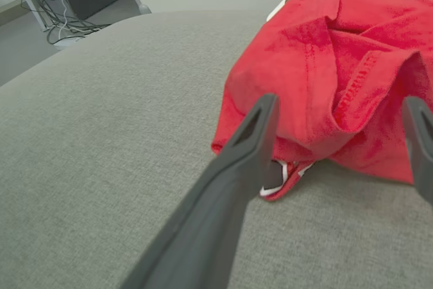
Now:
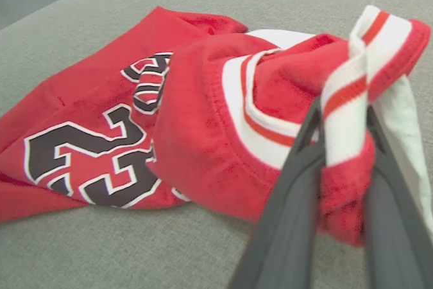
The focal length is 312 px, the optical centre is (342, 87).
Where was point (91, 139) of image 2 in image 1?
moved
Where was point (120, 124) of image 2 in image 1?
moved
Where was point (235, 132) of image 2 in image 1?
moved
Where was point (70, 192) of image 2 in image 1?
moved
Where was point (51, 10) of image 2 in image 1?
[34, 71]
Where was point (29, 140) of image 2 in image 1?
moved
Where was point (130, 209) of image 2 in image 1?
moved
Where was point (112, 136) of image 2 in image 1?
moved
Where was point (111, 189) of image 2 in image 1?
moved
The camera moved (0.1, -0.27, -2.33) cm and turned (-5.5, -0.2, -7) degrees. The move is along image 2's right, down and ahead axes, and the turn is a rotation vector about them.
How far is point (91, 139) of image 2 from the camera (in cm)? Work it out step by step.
In image 1: it moved, so can't triangulate
Depth by eye ≈ 21.8 cm
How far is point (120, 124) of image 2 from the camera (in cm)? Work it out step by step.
In image 1: it moved, so can't triangulate
Depth by eye ≈ 22.5 cm
